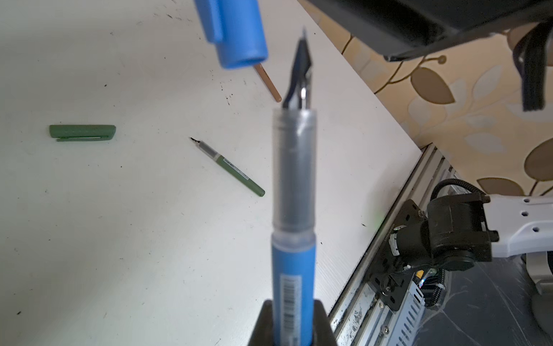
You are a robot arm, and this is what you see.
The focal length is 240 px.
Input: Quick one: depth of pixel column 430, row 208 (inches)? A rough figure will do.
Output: 13in
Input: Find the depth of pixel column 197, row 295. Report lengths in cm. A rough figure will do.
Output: 28cm
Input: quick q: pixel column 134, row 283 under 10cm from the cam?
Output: no
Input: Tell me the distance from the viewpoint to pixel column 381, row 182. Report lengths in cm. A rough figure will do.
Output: 46cm
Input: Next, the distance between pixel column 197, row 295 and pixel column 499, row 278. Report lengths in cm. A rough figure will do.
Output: 61cm
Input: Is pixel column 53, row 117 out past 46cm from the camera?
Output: no
